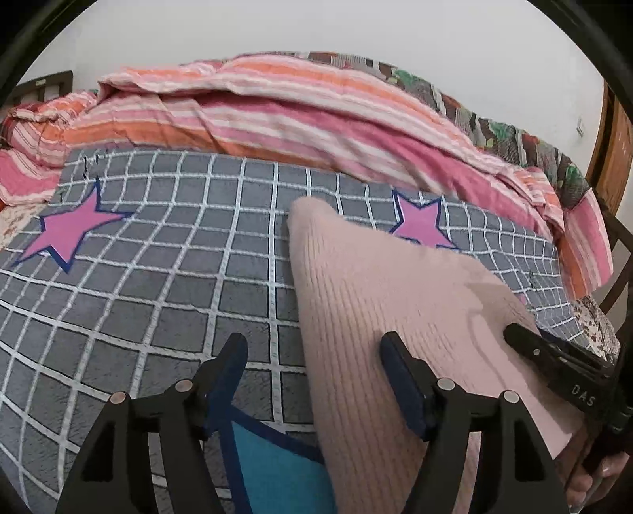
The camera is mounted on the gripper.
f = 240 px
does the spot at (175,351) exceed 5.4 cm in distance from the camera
Yes
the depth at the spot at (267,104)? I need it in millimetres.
About 273 mm
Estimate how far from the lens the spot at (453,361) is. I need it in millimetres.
About 119 mm
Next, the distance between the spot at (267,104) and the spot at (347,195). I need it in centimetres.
About 17.4 cm
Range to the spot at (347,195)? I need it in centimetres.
About 31.0 cm
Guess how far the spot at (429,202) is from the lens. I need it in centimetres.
About 32.2 cm
